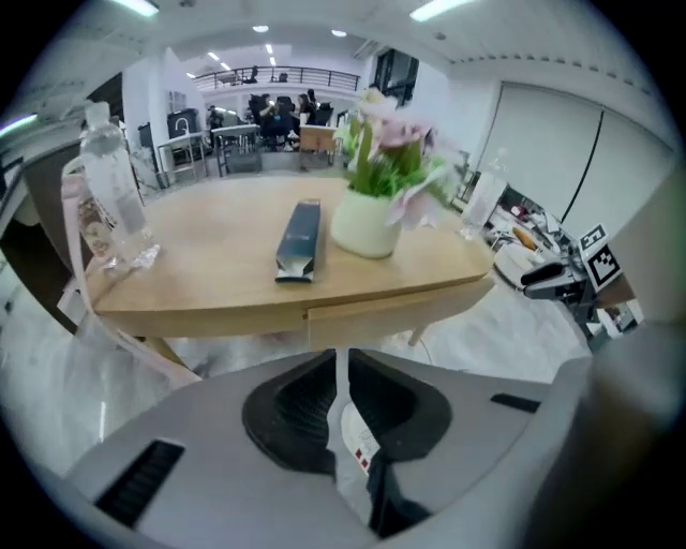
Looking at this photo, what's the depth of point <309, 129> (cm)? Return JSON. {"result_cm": 201.2}
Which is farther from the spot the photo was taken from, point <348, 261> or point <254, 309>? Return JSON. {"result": "point <348, 261>"}
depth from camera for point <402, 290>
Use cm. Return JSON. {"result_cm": 20.2}
